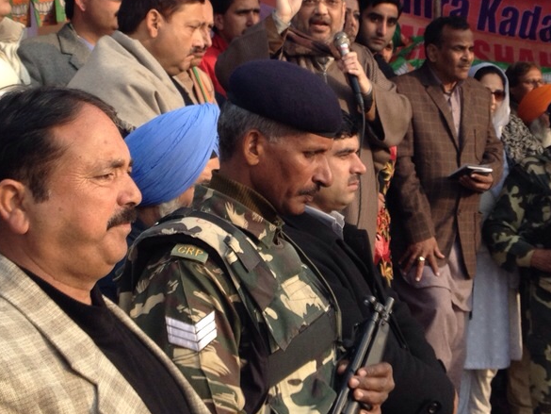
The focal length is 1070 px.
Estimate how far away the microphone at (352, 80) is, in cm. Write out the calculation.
Opposite edges: (337, 33), (365, 120)
Real span parallel to the image plane ~ 35.8 cm
Span in the image = sqrt((365 - 337)**2 + (120 - 33)**2) = 91 px
Distance = focal length * real span / span in the image = 1070 * 35.8 / 91 = 420.9 cm
